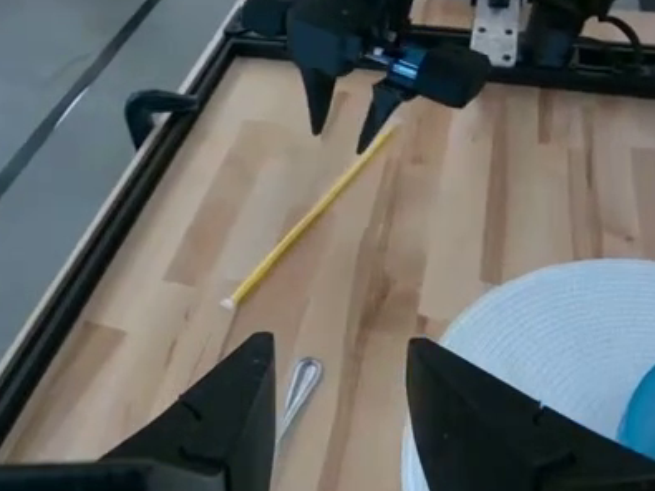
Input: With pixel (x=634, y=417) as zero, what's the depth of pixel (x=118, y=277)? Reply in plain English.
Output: The gap is 5.3 in.
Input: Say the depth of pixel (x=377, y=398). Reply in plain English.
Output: It's roughly 15.3 in from the lens.
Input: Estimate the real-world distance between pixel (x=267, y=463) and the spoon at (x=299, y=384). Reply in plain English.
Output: Best guess: 12.2 in.
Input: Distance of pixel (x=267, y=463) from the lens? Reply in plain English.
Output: Looks like 3.6 in.
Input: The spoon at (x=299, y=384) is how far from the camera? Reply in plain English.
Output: Its depth is about 15.5 in.
